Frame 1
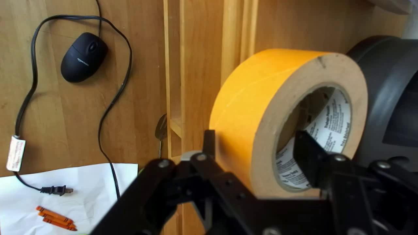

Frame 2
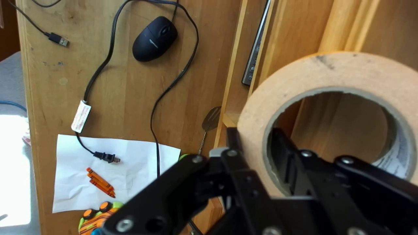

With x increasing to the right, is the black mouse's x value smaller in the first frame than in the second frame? yes
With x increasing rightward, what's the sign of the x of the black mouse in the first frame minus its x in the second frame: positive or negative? negative
